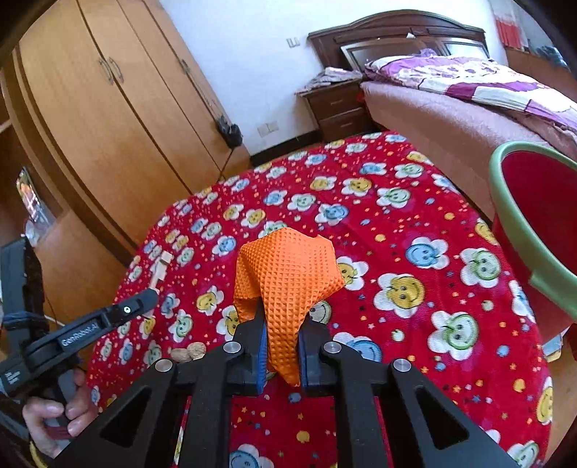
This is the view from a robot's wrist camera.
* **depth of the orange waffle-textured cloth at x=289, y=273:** 11.0 cm.
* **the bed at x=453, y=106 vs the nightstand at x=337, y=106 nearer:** The bed.
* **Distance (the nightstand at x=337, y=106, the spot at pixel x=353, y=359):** 167.0 cm.
